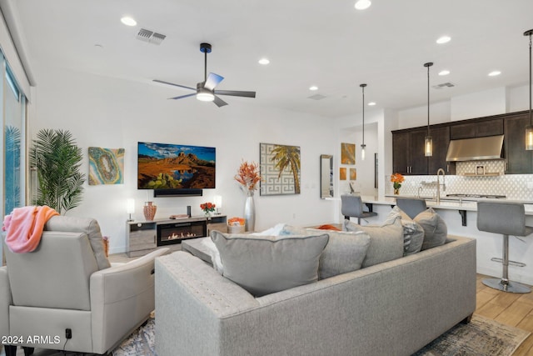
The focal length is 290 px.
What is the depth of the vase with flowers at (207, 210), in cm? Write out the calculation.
Edge pixels: (199, 206), (215, 206)
Actual size ≈ 30.2 cm
Size in the image = 215 - 199 = 16 px
Depth = focal length * actual size / size in the image = 290 * 30.2 / 16 = 547.4 cm
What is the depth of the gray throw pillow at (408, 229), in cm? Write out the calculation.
Edge pixels: (393, 207), (419, 251)
Actual size ≈ 36.0 cm
Size in the image = sqrt((419 - 393)^2 + (251 - 207)^2) = 51 px
Depth = focal length * actual size / size in the image = 290 * 36.0 / 51 = 204.7 cm
